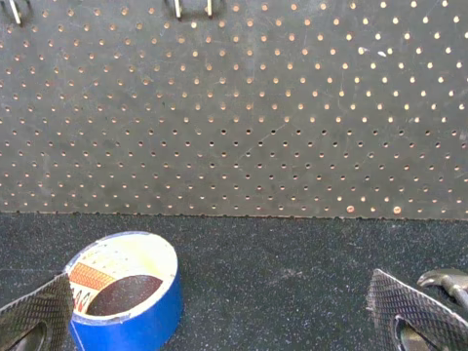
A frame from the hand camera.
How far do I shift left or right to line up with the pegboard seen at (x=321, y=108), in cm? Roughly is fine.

Should be 9 cm right.

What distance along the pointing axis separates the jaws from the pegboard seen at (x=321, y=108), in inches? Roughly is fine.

About 9 in, forward only.

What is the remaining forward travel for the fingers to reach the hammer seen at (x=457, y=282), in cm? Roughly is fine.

Around 12 cm to go.

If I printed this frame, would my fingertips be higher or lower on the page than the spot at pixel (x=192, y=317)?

In the frame, the fingertips appear higher than the spot at pixel (x=192, y=317).

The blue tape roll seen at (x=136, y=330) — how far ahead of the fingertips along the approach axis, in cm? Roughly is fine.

Approx. 7 cm.

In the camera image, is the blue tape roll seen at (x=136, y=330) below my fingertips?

Yes.

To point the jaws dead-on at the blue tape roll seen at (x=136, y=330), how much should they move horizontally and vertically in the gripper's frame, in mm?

Go 59 mm left and 121 mm down.

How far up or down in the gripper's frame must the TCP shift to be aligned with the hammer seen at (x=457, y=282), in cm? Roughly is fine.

It's 13 cm down in the gripper's frame.

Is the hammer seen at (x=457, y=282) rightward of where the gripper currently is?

Yes

